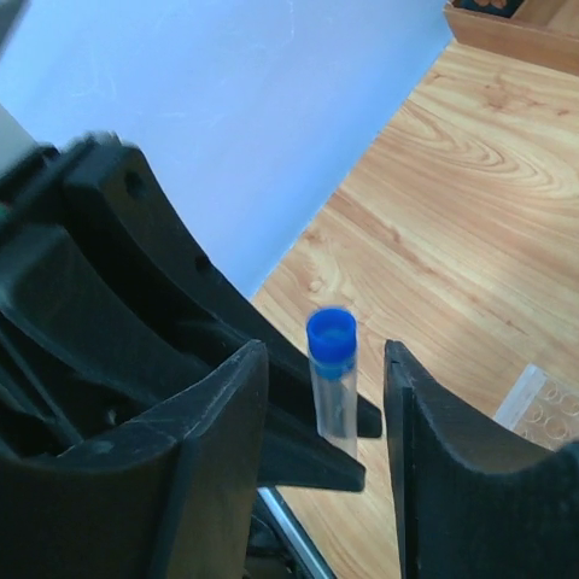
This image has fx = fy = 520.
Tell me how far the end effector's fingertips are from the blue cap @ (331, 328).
That's about 0.7 inches.

